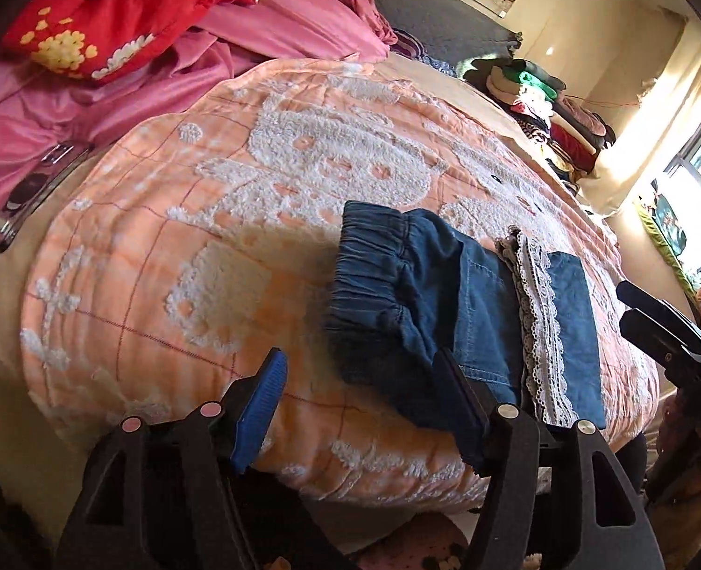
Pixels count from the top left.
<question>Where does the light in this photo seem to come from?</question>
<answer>Daylight from the right-hand side</answer>
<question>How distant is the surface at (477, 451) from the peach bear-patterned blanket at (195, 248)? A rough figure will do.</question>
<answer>roughly 0.18 metres</answer>
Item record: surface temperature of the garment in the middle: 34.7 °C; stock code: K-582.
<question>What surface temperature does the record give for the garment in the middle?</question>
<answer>The record gives a surface temperature of 34.7 °C.</answer>
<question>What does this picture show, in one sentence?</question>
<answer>It shows black grippers in front of a folded blue denim garment lying on a patterned peach blanket in a room.</answer>
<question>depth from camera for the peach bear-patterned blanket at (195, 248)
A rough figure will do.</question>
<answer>roughly 0.17 metres</answer>
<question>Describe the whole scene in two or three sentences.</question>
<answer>A folded blue denim garment with lace trim lies on a peach blanket with white raised patterns, with black gripper jaws in the foreground. Pink fabric and a red floral item are at the upper left. A pile of folded clothes sits at the back, near a curtained window on the right.</answer>
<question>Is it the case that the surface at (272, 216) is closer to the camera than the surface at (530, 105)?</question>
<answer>yes</answer>
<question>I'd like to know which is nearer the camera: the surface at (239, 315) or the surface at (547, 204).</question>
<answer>the surface at (239, 315)</answer>
